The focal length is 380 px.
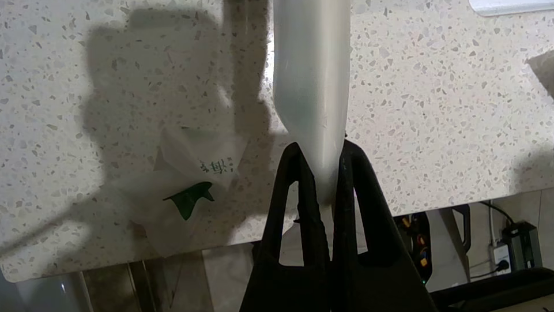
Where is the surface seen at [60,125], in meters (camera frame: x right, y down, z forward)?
(-0.128, -0.018, 0.227)

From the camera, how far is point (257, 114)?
240mm

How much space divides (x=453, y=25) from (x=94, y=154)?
241mm

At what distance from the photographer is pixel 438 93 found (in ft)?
0.82

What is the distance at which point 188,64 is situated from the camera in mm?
228

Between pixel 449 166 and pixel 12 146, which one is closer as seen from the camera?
pixel 12 146

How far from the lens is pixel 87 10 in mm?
215

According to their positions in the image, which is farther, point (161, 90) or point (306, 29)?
point (161, 90)

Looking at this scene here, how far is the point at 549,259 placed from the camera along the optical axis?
1363 mm

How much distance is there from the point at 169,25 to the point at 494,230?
1.43m

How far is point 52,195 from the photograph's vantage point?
0.24 meters

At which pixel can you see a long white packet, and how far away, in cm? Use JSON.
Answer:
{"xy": [312, 43], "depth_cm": 10.7}

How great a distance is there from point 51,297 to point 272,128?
43.4cm

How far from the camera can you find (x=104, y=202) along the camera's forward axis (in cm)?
24.1

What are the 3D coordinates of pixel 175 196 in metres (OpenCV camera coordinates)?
(-0.058, 0.024, 0.216)

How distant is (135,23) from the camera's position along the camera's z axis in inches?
8.65

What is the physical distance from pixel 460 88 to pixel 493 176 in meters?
0.07

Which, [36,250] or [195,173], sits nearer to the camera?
[195,173]
